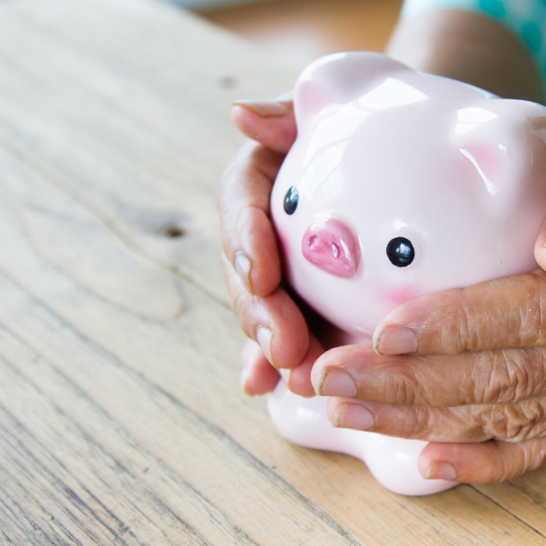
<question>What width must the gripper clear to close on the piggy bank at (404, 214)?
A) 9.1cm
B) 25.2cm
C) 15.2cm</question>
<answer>A</answer>
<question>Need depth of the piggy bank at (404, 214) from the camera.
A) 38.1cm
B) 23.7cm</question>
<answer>A</answer>
